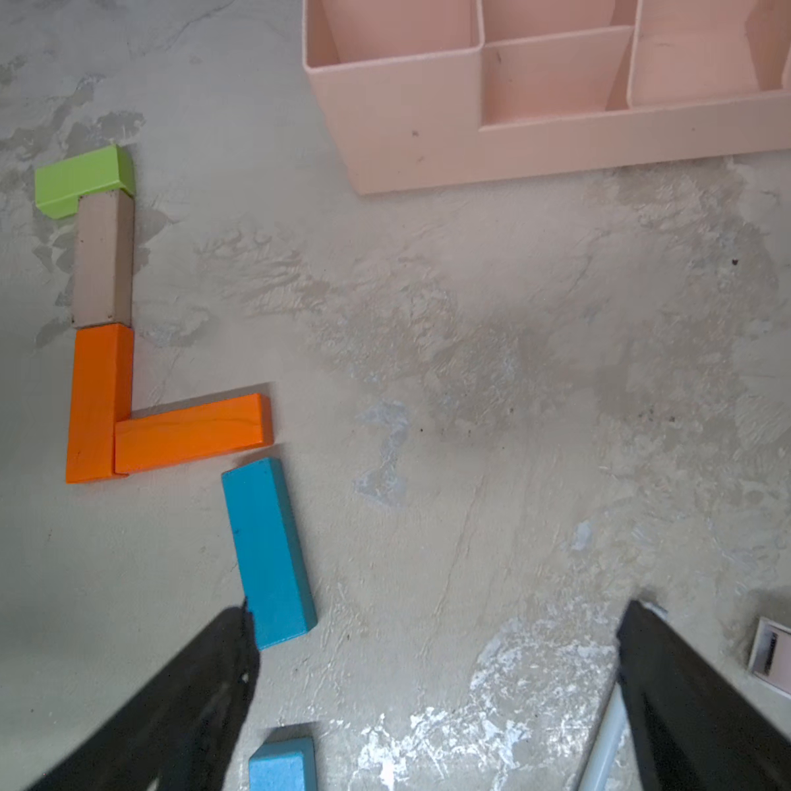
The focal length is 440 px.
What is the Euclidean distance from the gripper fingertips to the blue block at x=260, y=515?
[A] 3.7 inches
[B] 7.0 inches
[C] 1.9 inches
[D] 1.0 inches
B
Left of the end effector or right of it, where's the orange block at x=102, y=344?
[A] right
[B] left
B
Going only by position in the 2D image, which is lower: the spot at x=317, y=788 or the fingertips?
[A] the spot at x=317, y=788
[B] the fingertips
A
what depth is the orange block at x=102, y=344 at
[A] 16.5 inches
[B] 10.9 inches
B
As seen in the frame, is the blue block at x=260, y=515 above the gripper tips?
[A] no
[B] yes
B
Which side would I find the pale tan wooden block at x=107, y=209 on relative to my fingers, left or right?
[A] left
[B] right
A
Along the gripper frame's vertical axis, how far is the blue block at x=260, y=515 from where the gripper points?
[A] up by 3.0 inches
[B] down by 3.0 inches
B
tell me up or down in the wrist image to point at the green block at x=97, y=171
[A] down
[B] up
B
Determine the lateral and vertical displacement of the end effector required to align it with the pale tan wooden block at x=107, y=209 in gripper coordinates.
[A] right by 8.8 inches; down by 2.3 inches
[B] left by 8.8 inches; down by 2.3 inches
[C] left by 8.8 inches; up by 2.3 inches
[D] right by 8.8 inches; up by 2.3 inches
C
